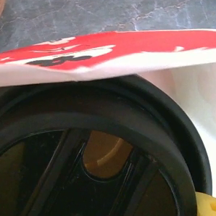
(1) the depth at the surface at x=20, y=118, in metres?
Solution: Approx. 0.074 metres.
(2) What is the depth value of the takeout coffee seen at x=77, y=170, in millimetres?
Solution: Approx. 83 millimetres.
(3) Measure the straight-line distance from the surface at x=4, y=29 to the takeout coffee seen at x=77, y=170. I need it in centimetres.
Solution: Approx. 26.8 centimetres.
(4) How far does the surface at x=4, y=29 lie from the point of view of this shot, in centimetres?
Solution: Approx. 30.5 centimetres.
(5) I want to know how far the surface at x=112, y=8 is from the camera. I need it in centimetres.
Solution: Approx. 33.9 centimetres.
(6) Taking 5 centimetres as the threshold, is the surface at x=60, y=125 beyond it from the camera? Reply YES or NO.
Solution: YES.
